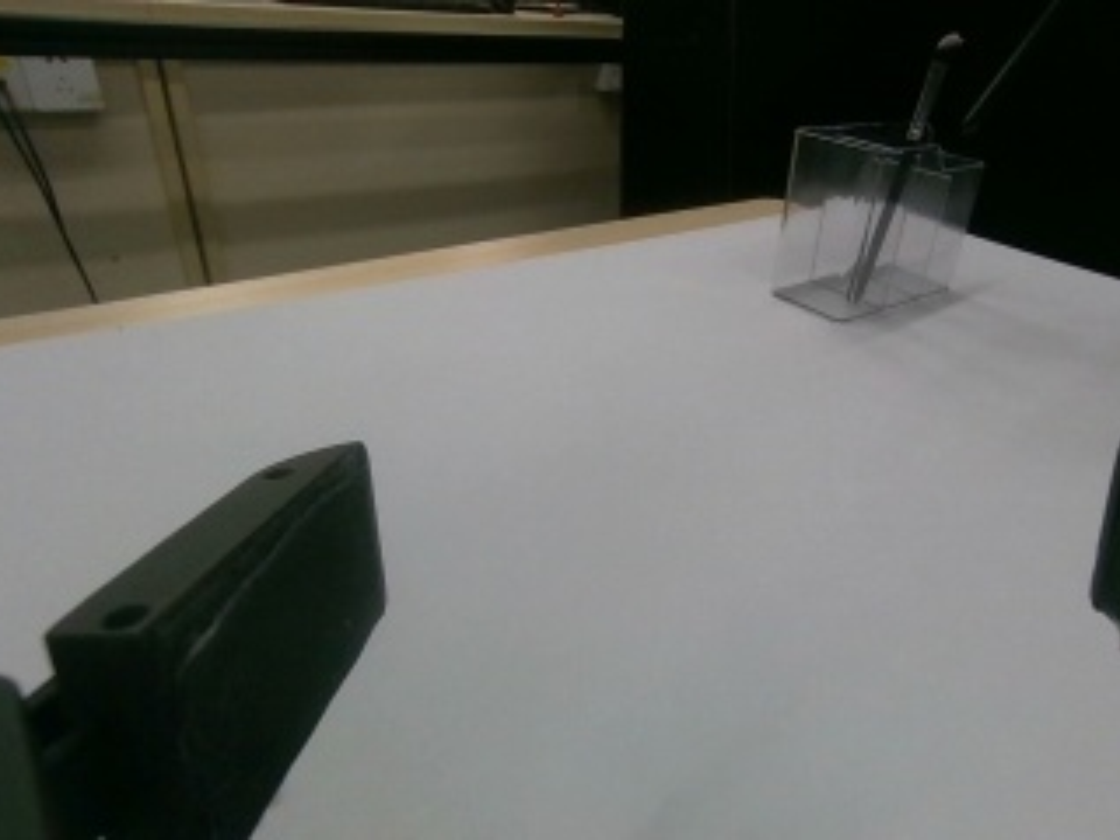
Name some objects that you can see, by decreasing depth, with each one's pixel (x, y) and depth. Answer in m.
clear plastic pen holder: [869, 225], 0.428 m
black makeup brush: [946, 50], 0.397 m

